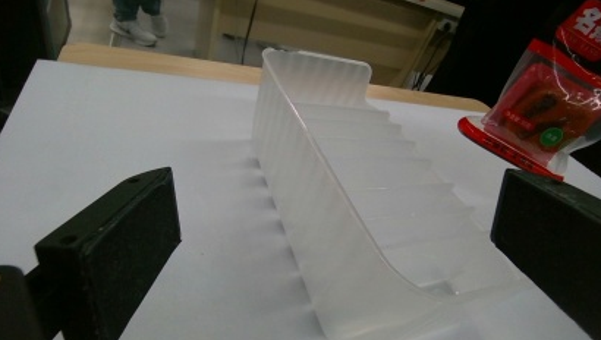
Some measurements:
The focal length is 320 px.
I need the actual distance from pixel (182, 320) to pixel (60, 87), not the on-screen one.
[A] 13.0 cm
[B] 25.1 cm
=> B
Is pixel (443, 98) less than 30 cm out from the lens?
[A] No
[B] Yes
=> A
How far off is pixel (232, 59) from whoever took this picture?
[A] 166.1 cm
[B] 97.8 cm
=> A
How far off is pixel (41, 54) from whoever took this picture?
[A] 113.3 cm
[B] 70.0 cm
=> A
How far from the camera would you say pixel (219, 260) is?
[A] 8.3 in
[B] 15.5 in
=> A
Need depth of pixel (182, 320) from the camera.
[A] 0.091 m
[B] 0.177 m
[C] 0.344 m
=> B
